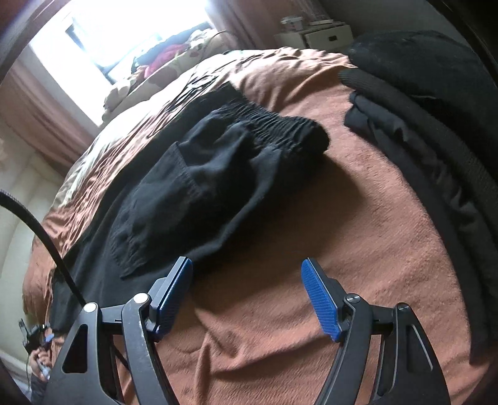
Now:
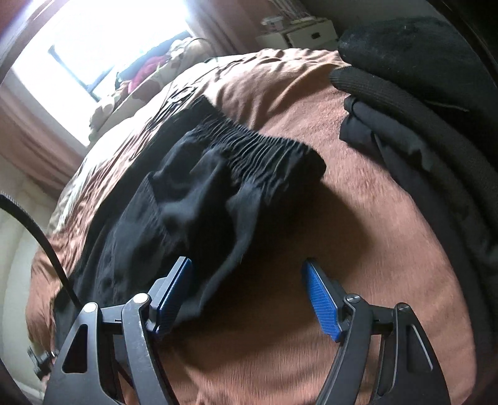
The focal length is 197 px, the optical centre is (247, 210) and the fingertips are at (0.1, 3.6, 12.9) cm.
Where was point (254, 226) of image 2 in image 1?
[274, 174]
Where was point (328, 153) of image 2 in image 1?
[334, 134]
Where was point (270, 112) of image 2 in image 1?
[286, 101]
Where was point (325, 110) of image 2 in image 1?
[333, 103]
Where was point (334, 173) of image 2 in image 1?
[337, 149]
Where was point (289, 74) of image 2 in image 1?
[305, 72]
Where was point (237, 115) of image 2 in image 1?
[258, 101]
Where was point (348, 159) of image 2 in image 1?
[349, 140]
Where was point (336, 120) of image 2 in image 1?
[342, 111]
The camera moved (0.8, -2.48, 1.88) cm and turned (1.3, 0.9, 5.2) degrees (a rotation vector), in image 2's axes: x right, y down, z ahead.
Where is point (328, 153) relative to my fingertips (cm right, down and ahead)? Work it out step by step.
Match in image 1: (334, 134)
Lens distortion: too large to triangulate
Depth ≈ 15.5 cm
Right of the camera ≈ 7.0 cm
Down from the camera ≈ -4.9 cm
Offset = (right, down, depth) - fingertips = (7.0, -4.9, 15.5) - (0.1, 3.6, 12.9) = (6.9, -8.5, 2.6) cm
Would closing now pinch that exact spot? no
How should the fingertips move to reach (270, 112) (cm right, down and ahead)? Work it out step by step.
Match in image 1: (286, 101)
Lens distortion: too large to triangulate
Depth ≈ 21.3 cm
Right of the camera ≈ 2.7 cm
Down from the camera ≈ -11.6 cm
Offset = (right, down, depth) - fingertips = (2.7, -11.6, 21.3) - (0.1, 3.6, 12.9) = (2.6, -15.2, 8.4) cm
Would closing now pinch that exact spot? no
